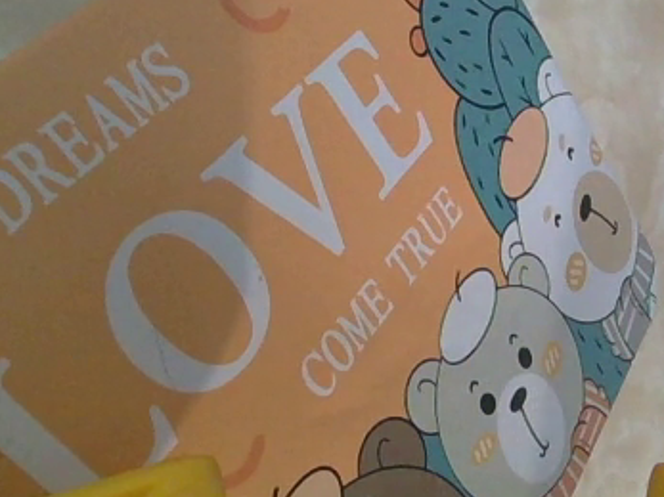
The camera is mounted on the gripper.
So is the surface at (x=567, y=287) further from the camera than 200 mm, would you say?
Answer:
No.
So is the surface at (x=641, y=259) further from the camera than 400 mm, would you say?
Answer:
No.
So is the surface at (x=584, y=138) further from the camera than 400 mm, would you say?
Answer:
No.
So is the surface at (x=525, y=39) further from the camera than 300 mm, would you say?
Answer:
No.
